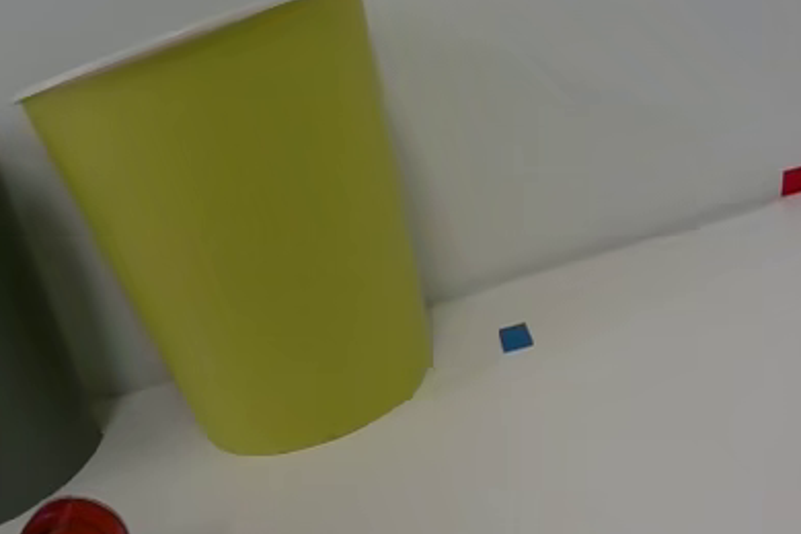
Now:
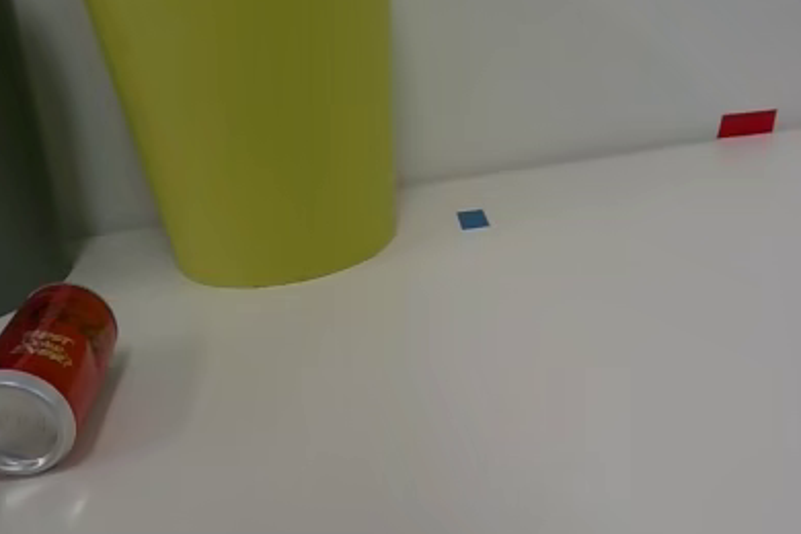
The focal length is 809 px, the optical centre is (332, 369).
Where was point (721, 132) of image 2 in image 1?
[784, 190]
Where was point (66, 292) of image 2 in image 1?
[68, 510]
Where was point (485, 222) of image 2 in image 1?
[528, 339]
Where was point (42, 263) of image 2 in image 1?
[65, 445]
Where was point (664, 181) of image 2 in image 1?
[727, 264]
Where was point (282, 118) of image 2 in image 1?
[283, 277]
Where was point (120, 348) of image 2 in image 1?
out of view
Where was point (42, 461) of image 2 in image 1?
out of view
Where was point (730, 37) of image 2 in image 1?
[778, 91]
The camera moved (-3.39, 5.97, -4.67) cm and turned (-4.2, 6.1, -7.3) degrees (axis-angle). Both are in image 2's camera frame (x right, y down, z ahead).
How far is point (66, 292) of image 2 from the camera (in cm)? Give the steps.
Match in image 1: (68, 510)
Lens distortion: small
Corrected for the turn = (68, 510) rotated by (4.2, -6.1, 7.3) degrees = (-41, 413)
Disparity in y = 413 - 292 = 121 px
Pixels from centre = 413 - 369 = 44 px
Depth = (focal length × move down - pixels from centre × move ahead) / disparity = (809 × 5.97 - 44 × (-4.67)) / 121 = (4829.73 - (-205.48)) / 121 = 5035.21 / 121 = 41.6 cm
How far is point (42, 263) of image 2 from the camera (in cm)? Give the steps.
Match in image 1: (65, 445)
Lens distortion: small
Corrected for the turn = (65, 445) rotated by (4.2, -6.1, 7.3) degrees = (-37, 346)
Disparity in y = 346 - 263 = 83 px
Pixels from centre = 346 - 369 = -23 px
Depth = (focal length × move down - pixels from centre × move ahead) / disparity = (809 × 5.97 - (-23) × (-4.67)) / 83 = (4829.73 - 107.41) / 83 = 4722.32 / 83 = 56.9 cm
